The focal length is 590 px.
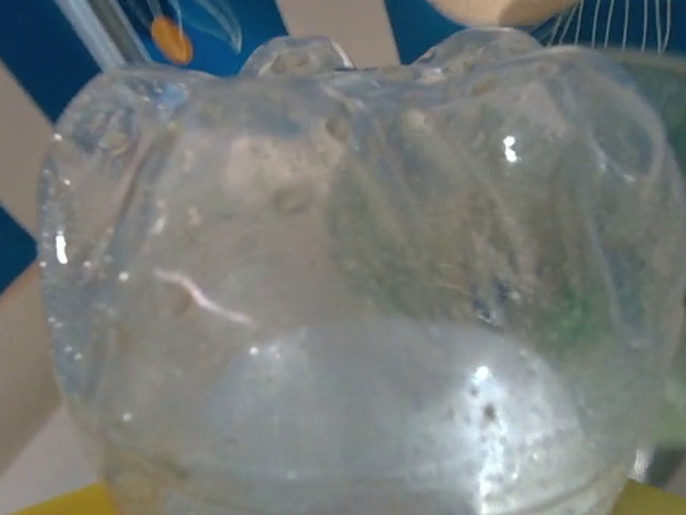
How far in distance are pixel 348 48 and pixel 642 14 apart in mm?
273

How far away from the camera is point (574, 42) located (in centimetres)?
46.0

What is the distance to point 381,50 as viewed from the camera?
1.863 feet

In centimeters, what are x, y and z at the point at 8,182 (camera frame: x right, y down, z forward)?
(-38.5, -8.6, 69.4)

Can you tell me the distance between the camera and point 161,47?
73.7cm

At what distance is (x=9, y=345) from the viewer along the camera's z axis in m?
0.728

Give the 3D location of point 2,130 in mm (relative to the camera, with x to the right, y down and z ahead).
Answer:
(-382, -142, 678)

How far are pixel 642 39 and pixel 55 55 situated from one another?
0.633 metres

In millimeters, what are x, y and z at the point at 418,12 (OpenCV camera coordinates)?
(66, -214, 515)

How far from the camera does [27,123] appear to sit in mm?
699

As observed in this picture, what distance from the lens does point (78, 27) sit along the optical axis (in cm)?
72.2

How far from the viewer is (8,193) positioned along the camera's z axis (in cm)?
69.6

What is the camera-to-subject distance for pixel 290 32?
24.07 inches

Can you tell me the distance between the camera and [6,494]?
666 millimetres
